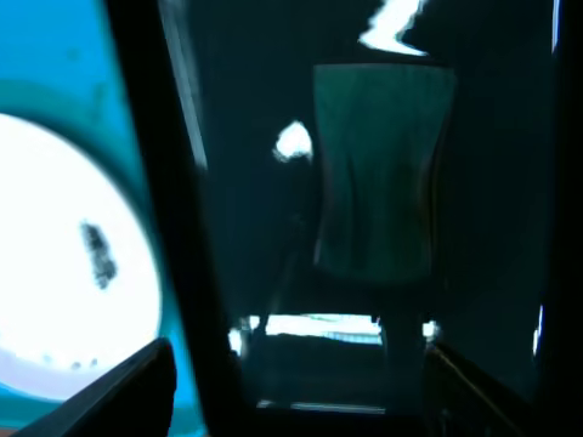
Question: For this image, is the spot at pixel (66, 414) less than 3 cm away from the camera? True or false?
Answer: false

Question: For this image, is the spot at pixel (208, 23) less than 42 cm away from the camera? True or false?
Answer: true

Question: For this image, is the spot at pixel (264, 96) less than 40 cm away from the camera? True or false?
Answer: true

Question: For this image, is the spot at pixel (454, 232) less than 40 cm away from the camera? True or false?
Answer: true

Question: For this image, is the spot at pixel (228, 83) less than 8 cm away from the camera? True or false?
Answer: false

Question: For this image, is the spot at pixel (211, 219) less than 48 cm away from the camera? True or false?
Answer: true

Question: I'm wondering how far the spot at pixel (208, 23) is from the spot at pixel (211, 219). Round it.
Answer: A straight line from the spot at pixel (211, 219) to the spot at pixel (208, 23) would be 10 cm long.

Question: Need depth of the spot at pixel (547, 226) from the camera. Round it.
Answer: The spot at pixel (547, 226) lies at roughly 18 cm from the camera.

